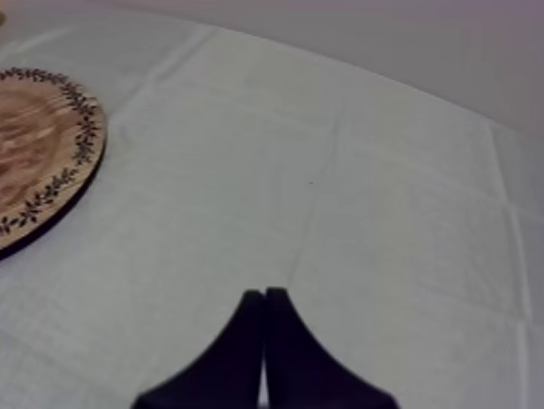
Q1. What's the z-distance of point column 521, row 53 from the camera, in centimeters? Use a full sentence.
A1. From the lens, point column 521, row 53 is about 52.8 centimeters away.

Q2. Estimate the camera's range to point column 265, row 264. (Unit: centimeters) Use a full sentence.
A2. Point column 265, row 264 appears at a camera distance of 32.5 centimeters.

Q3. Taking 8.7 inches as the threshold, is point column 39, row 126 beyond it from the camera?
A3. yes

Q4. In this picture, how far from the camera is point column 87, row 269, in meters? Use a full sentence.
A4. The camera sees point column 87, row 269 at a depth of 0.285 meters.

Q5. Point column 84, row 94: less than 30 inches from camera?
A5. yes

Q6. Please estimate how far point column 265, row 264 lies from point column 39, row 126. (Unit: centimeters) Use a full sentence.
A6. The distance from point column 265, row 264 to point column 39, row 126 is 26.1 centimeters.

